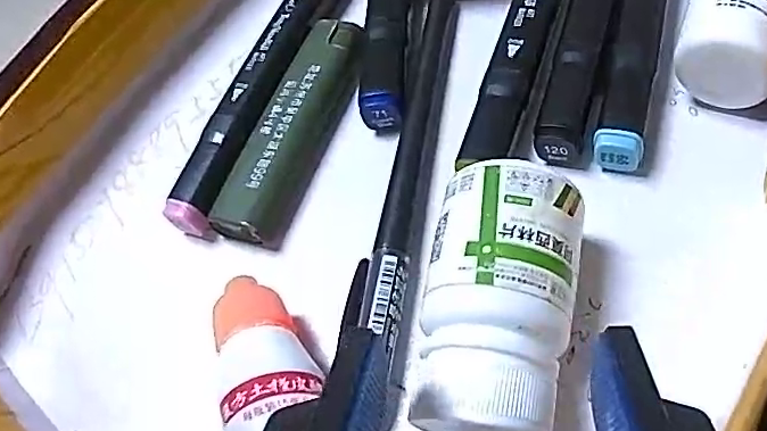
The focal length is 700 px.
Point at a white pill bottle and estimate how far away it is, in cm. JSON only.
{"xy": [501, 315], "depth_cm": 13.6}
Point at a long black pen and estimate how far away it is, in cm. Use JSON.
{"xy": [413, 133], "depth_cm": 19.6}
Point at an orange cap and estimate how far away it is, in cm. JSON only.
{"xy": [252, 308], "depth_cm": 16.1}
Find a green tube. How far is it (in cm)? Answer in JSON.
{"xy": [282, 133], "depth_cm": 19.8}
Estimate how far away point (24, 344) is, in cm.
18.7
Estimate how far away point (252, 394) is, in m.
0.14
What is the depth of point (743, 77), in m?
0.18
